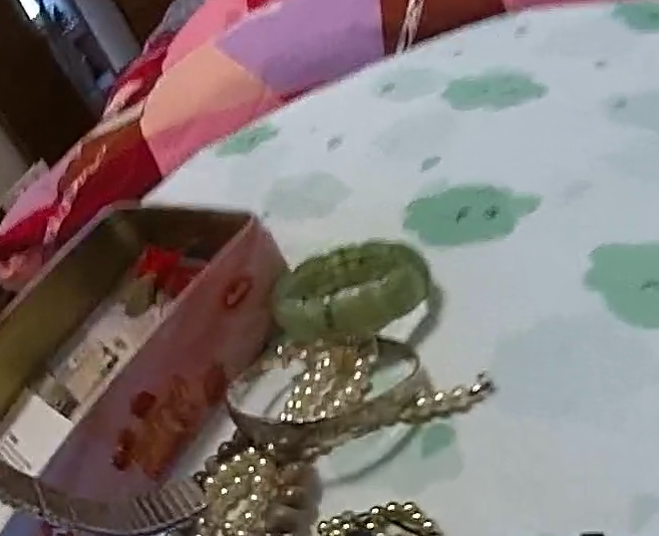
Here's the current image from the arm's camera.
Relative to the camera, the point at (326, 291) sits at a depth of 24.2 cm.
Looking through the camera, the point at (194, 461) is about 23.5 cm away.
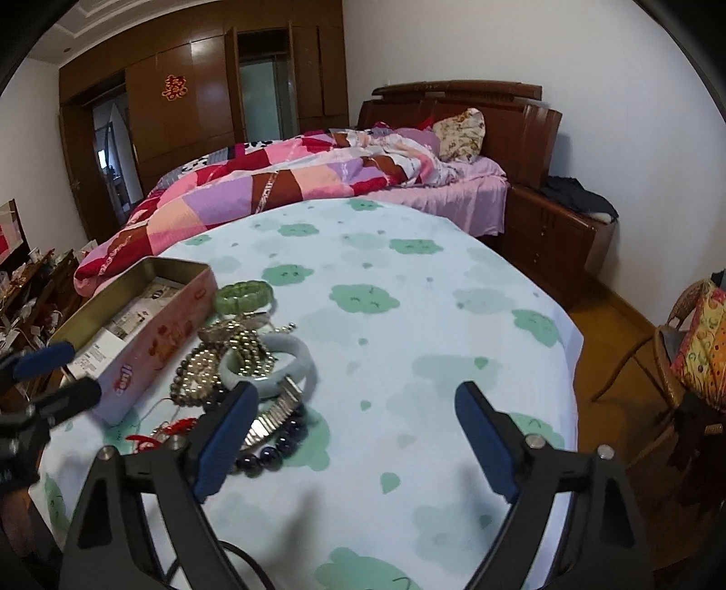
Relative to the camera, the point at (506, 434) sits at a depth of 7.2 cm.
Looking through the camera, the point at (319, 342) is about 23.9 cm away.
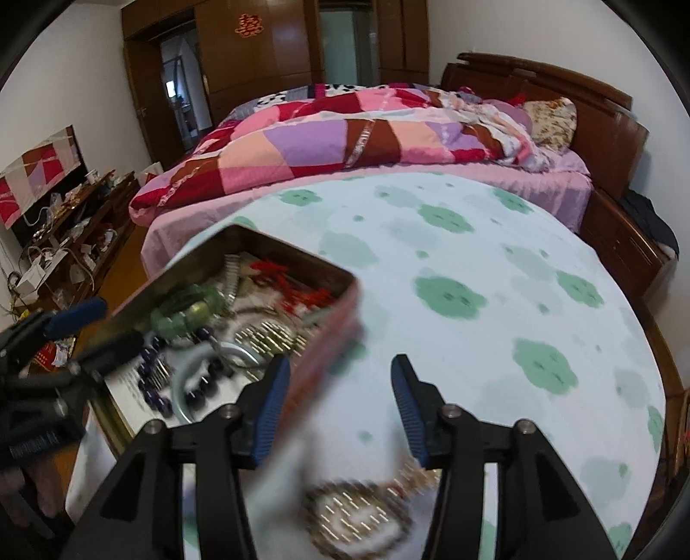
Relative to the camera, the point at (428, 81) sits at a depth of 232.6 cm.
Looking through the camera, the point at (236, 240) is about 24.5 cm away.
